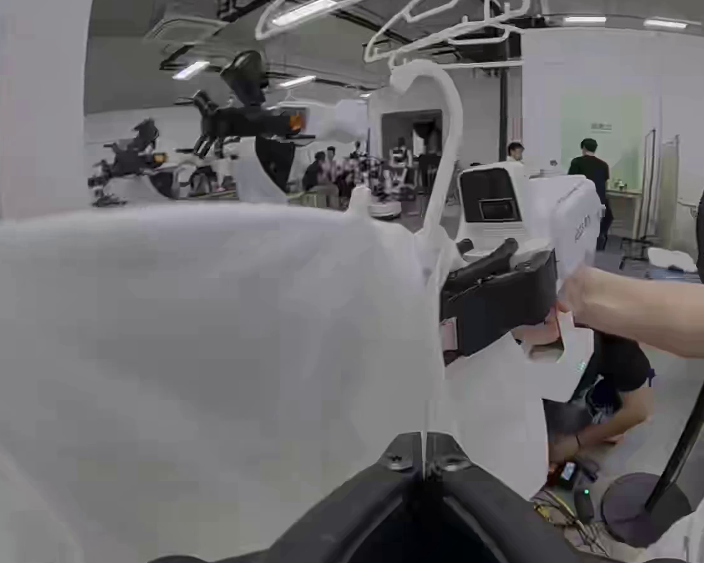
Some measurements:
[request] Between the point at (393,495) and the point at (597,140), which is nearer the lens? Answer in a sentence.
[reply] That's the point at (393,495).
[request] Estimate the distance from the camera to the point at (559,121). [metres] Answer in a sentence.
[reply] The camera is 3.93 metres from the point at (559,121).
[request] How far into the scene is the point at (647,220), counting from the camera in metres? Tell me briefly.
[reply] Approximately 3.34 metres.
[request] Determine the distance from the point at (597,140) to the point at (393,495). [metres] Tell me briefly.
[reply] About 5.03 metres apart.
